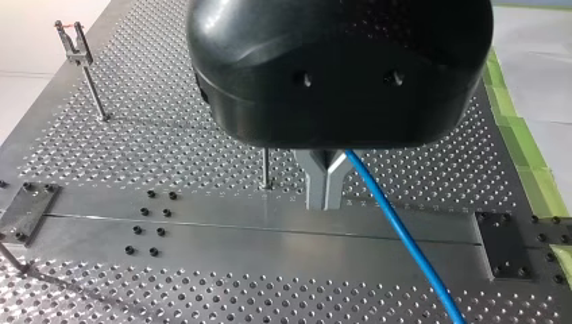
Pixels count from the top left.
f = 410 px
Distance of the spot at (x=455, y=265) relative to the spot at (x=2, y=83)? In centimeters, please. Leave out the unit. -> 208.5
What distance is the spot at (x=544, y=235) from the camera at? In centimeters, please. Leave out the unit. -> 54.5
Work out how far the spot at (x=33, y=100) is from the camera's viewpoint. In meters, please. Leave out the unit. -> 1.787
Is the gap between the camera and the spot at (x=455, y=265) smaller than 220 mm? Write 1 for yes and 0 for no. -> 0
